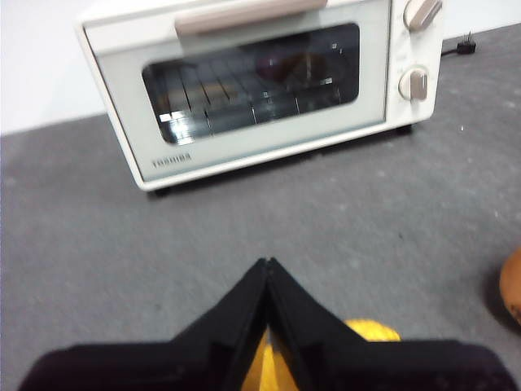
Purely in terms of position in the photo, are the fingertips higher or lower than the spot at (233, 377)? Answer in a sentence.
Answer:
The fingertips are higher in the photo.
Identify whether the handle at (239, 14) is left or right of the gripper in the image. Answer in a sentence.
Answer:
To bring the tool in line with the handle at (239, 14), nudge it left.
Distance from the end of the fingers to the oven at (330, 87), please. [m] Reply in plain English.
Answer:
Straight-line range from the fingertips to the oven at (330, 87): 0.331 metres.
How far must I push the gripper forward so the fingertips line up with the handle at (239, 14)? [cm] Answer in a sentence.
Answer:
In the gripper's forward direction, the gap from the tips to the handle at (239, 14) measures 24.1 centimetres.
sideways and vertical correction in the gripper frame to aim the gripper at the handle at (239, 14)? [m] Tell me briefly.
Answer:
Shift 0.024 metres left and 0.105 metres up.
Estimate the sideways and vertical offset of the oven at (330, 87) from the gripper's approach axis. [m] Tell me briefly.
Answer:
It's 0.069 metres right and 0.040 metres up.
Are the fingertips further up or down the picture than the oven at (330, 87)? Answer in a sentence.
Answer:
In the picture, the fingertips appear further down.
